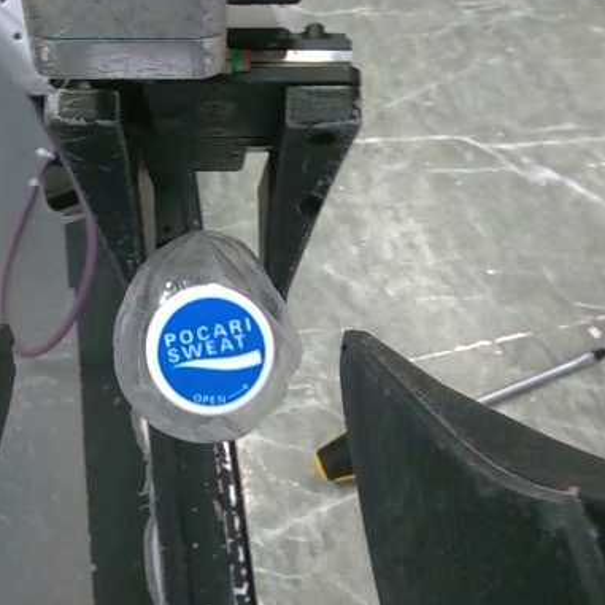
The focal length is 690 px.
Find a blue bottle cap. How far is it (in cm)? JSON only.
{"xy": [208, 340], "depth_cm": 15.4}
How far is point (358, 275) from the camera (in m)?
0.52
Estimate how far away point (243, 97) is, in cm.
20.0
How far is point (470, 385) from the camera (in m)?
0.46
